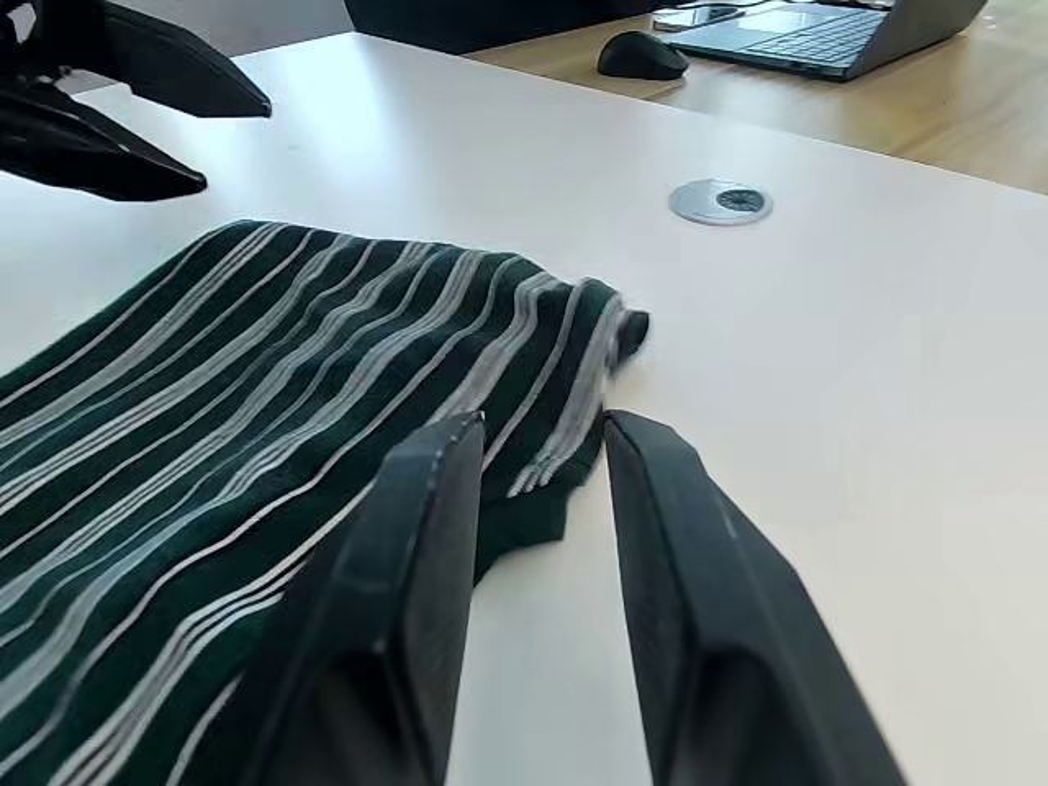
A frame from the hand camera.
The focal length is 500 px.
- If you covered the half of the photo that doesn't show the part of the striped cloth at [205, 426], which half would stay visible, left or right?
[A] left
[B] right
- A
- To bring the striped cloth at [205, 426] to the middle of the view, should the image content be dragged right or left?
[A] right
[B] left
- A
